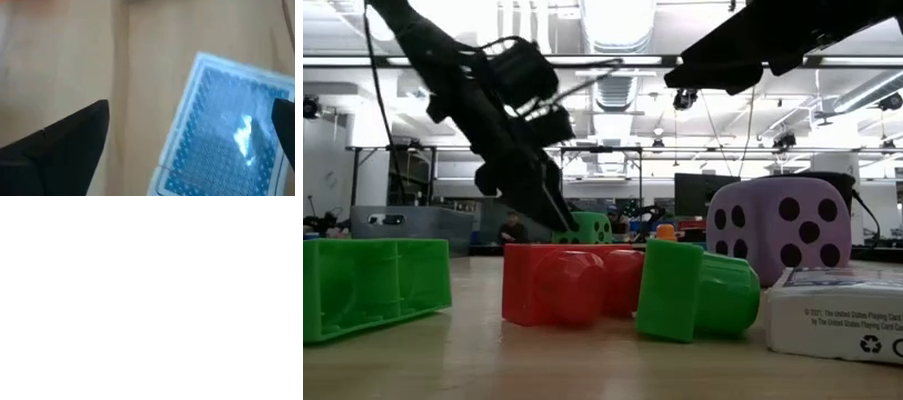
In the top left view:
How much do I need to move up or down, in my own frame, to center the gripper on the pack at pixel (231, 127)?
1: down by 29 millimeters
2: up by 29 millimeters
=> 1
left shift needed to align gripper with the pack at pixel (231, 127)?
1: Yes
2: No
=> 2
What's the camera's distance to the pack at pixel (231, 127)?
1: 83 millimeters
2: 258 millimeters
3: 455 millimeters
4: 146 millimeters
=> 4
